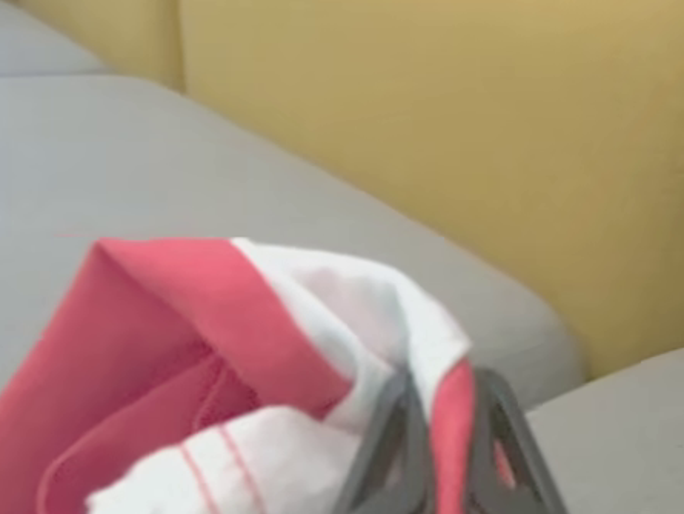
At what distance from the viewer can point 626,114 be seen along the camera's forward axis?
0.663 metres

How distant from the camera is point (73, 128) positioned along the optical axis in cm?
104.8

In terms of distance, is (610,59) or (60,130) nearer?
(610,59)

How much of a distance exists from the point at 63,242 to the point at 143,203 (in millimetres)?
108

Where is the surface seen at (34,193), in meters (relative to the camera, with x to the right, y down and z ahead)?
(-0.305, -0.062, 0.810)

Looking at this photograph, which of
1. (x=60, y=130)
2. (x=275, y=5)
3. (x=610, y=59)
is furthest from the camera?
(x=275, y=5)

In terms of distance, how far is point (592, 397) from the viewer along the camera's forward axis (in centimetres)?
51.4

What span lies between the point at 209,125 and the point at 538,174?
0.561m

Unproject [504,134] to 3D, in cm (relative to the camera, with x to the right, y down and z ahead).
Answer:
(17.2, -12.8, 79.0)

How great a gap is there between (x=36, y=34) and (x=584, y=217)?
1.447 metres

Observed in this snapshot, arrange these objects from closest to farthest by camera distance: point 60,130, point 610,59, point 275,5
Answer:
point 610,59, point 60,130, point 275,5

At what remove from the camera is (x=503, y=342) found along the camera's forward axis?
0.633 meters

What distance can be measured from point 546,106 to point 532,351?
25.0cm

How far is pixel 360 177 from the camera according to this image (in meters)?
1.033

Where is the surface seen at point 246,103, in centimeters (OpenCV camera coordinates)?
(-15.2, -25.0, 130.6)

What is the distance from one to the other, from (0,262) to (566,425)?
0.482m

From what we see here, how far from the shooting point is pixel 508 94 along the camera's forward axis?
781mm

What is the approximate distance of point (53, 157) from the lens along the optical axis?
92.2 centimetres

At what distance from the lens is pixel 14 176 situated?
0.855 m

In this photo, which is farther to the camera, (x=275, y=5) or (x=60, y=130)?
(x=275, y=5)

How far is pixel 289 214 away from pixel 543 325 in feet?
0.952

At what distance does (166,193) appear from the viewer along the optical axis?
82.1cm
